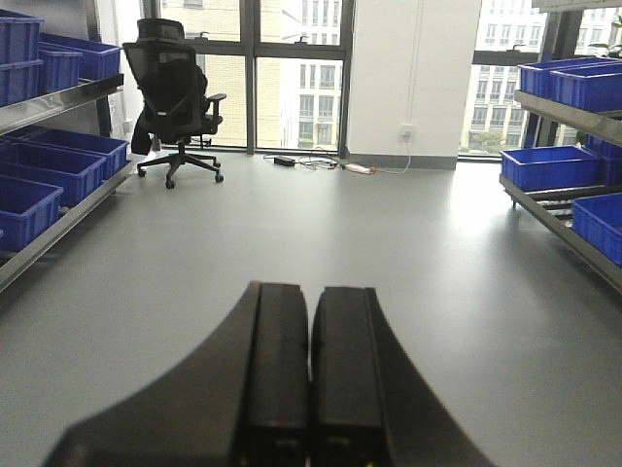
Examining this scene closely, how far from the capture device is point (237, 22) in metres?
3.929

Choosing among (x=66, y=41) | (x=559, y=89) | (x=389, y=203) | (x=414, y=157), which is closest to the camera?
(x=559, y=89)

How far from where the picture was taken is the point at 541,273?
2.260 metres

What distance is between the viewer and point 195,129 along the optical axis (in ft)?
10.693

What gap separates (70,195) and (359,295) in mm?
2396

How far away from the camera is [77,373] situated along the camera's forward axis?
1.505 m

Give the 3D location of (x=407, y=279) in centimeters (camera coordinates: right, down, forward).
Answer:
(48.2, 30.4, 217.2)

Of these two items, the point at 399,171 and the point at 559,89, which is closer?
the point at 559,89

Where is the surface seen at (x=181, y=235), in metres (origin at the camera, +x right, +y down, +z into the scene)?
(-0.627, 0.123, 2.518)

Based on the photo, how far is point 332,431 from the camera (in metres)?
0.076

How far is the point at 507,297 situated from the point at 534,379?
0.539 meters

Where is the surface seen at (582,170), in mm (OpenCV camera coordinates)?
(1596, -237, 2752)

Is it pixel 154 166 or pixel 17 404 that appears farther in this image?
pixel 154 166

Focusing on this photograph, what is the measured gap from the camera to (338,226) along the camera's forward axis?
2.724m

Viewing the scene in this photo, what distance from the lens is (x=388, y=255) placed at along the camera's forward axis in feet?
7.872

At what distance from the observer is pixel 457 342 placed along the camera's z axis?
1.737 meters

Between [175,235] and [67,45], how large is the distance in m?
1.214

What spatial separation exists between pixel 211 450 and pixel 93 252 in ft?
7.998

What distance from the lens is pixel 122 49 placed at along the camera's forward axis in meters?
3.109

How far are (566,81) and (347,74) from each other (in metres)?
1.838

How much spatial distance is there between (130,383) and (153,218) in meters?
1.371

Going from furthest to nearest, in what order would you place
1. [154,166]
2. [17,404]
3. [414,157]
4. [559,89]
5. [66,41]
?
[414,157] → [154,166] → [66,41] → [559,89] → [17,404]

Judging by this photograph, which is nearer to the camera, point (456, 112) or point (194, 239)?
point (194, 239)
